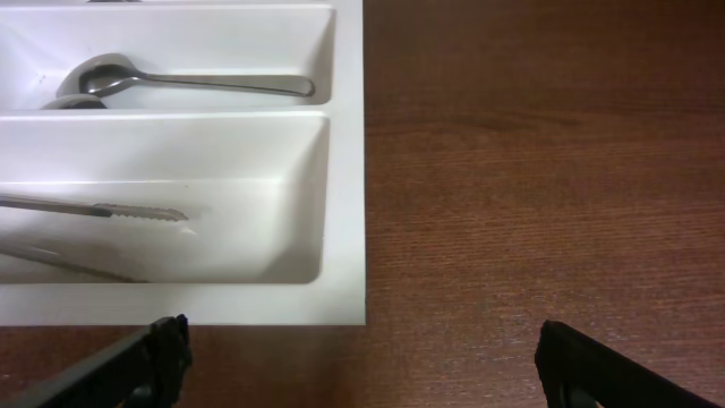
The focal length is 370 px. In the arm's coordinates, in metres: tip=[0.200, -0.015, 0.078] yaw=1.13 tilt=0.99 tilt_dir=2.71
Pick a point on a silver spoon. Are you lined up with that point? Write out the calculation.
Silver spoon: pixel (107, 74)
Going straight down, the gripper lands at: (360, 382)
Gap right in the picture ≈ -0.185 m
Gap up in the picture ≈ 0.197 m
Picture right, in the arm's axes = (cos(yaw), sin(yaw)) = (cos(1.13), sin(1.13)) = (0.427, 0.904)
Picture up, in the arm's axes = (-sin(yaw), cos(yaw)) = (-0.904, 0.427)
Move = gap right × picture right + gap up × picture up = -0.185 × (0.427, 0.904) + 0.197 × (-0.904, 0.427) = (-0.257, -0.083) m
New position = tip + move = (0.200, -0.015) + (-0.257, -0.083) = (-0.057, -0.098) m
Distance to move = √((-0.257)² + (-0.083)²) = 0.270 m
Lined up (within 0.02 m)? 0.270 ≥ 0.02, so no
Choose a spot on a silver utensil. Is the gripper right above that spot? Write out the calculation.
Silver utensil: pixel (99, 210)
Going straight down, the gripper lands at: (360, 382)
Gap right in the picture ≈ -0.162 m
Gap up in the picture ≈ 0.094 m
Picture right, in the arm's axes = (cos(yaw), sin(yaw)) = (cos(1.13), sin(1.13)) = (0.427, 0.904)
Picture up, in the arm's axes = (-sin(yaw), cos(yaw)) = (-0.904, 0.427)
Move = gap right × picture right + gap up × picture up = -0.162 × (0.427, 0.904) + 0.094 × (-0.904, 0.427) = (-0.154, -0.106) m
New position = tip + move = (0.200, -0.015) + (-0.154, -0.106) = (0.046, -0.121) m
Distance to move = √((-0.154)² + (-0.106)²) = 0.187 m
Lined up (within 0.02 m)? 0.187 ≥ 0.02, so no
